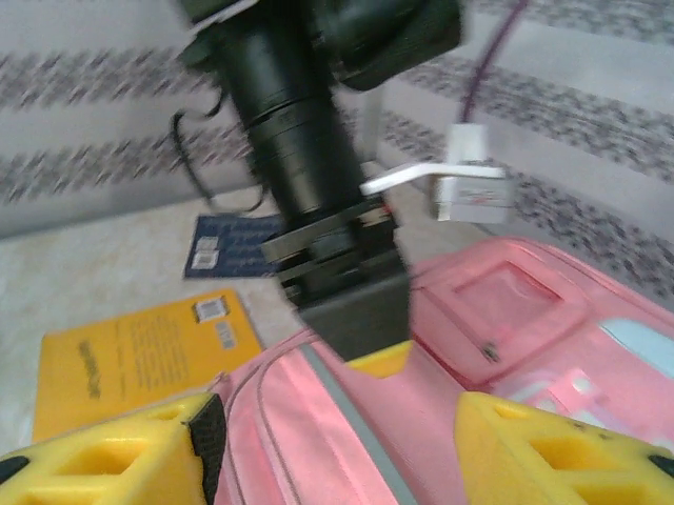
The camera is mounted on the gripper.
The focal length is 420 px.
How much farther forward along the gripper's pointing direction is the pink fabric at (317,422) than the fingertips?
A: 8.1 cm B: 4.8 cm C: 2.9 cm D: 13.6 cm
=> D: 13.6 cm
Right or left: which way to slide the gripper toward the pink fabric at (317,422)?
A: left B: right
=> A: left
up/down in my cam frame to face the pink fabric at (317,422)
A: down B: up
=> A: down
